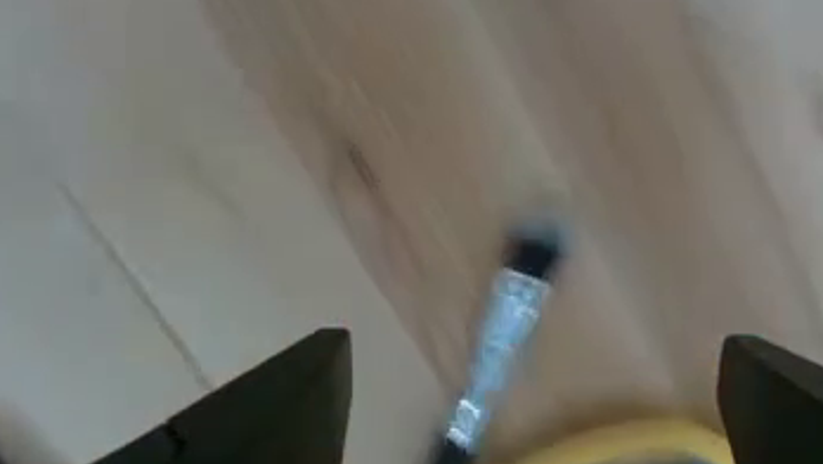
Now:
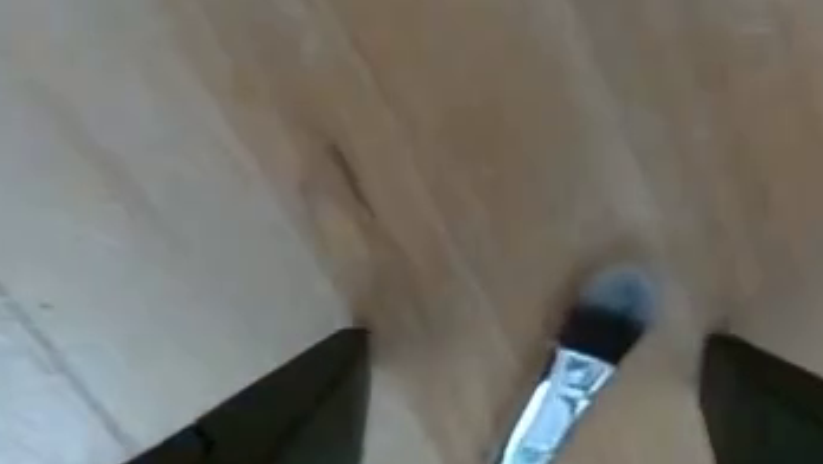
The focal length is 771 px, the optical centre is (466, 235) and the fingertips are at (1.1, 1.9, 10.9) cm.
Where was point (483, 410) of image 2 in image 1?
[462, 330]
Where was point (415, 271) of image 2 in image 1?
[409, 234]
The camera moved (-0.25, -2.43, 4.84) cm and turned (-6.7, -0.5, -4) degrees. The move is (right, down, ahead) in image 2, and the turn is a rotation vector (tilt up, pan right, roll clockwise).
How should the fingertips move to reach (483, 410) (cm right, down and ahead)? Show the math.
Match in image 1: (462, 330)
Lens distortion: small
Corrected for the turn = (462, 330) rotated by (6.7, 0.5, 4) degrees = (465, 239)
Parallax in y = 239 - 410 = -171 px
Pixels from centre = 239 - 235 = 4 px
Depth = (focal length * move down - pixels from centre * move ahead) / parallax = (771 * (-2.43) - 4 * 4.84) / (-171) = (-1873.53 - 19.36) / (-171) = -1892.89 / (-171) = 11.1 cm
Right of the camera = (x - centre x) * depth / focal length = (483 - 466) * 11.1 / 771 = 0.2 cm
Down from the camera = (y - centre y) * depth / focal length = (410 - 235) * 11.1 / 771 = 2.5 cm
From the fingertips = (right, down, depth) - fingertips = (0.2, 2.5, 11.1) - (1.1, 1.9, 10.9) = (-0.9, 0.6, 0.2) cm
Between the fingers? yes
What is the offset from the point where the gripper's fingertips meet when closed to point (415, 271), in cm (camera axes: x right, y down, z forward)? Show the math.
Match in image 1: (409, 234)
Lens distortion: small
Corrected for the turn = (409, 234) rotated by (6.7, 0.5, 4) degrees = (419, 140)
Parallax in y = 140 - 271 = -131 px
Pixels from centre = 140 - 235 = -95 px
Depth = (focal length * move down - pixels from centre * move ahead) / parallax = (771 * (-2.43) - (-95) * 4.84) / (-131) = (-1873.53 - (-459.8)) / (-131) = -1413.73 / (-131) = 10.8 cm
Right of the camera = (x - centre x) * depth / focal length = (415 - 466) * 10.8 / 771 = -0.7 cm
Down from the camera = (y - centre y) * depth / focal length = (271 - 235) * 10.8 / 771 = 0.5 cm
From the fingertips = (right, down, depth) - fingertips = (-0.7, 0.5, 10.8) - (1.1, 1.9, 10.9) = (-1.8, -1.4, -0.1) cm
Between the fingers? maybe
